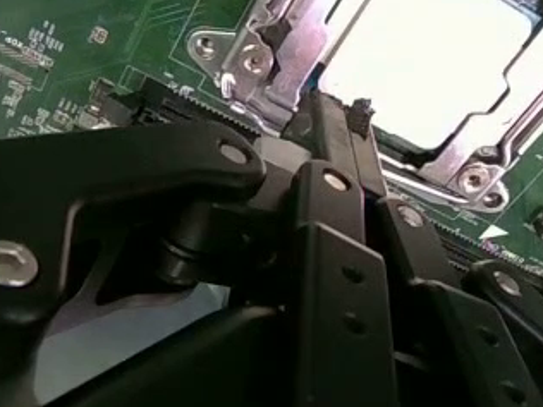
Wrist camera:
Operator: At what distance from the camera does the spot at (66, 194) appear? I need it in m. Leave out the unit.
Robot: 0.084
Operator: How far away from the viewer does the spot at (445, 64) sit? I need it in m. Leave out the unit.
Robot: 0.168
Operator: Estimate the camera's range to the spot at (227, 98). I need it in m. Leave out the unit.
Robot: 0.182
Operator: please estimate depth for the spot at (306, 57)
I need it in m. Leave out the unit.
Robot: 0.169
